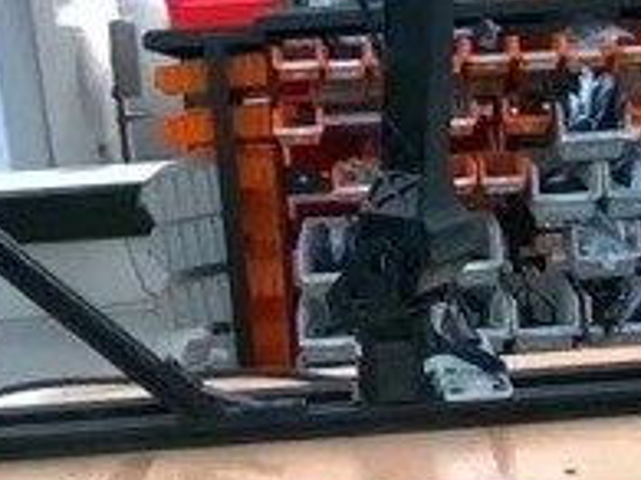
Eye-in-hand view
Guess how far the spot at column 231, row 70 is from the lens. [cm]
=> approximately 245.1 cm
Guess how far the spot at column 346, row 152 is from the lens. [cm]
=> approximately 243.2 cm
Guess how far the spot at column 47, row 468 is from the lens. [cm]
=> approximately 71.8 cm
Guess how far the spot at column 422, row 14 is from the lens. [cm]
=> approximately 70.8 cm
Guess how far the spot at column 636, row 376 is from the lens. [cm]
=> approximately 75.6 cm
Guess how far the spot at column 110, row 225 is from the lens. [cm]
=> approximately 303.3 cm
